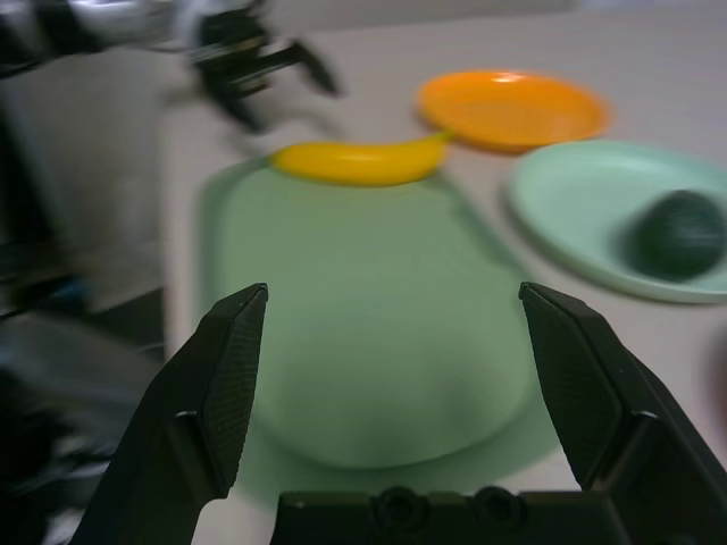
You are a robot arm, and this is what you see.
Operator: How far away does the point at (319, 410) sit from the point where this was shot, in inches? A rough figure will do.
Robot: approx. 9 inches
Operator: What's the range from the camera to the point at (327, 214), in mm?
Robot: approx. 360 millimeters
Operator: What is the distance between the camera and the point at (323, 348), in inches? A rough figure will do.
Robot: approx. 10 inches
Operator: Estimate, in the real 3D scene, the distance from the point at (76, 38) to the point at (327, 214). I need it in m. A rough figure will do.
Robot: approx. 0.29 meters
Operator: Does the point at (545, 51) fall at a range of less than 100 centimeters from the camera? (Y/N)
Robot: Y
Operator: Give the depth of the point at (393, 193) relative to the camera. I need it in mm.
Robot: approx. 377 millimeters
